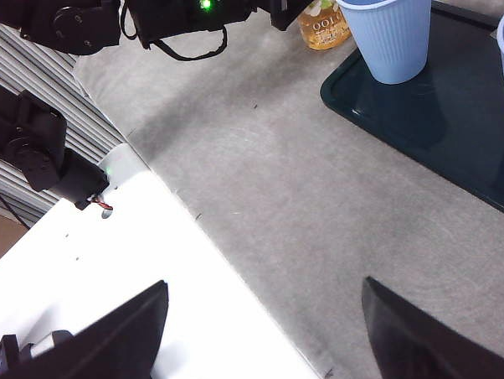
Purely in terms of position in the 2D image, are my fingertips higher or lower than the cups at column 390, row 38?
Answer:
lower
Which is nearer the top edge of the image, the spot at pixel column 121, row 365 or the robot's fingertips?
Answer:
the robot's fingertips
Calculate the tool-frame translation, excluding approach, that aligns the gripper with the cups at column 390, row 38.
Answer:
4.4 inches to the right; 3.3 inches up
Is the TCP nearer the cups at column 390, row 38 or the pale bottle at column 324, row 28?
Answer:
the cups
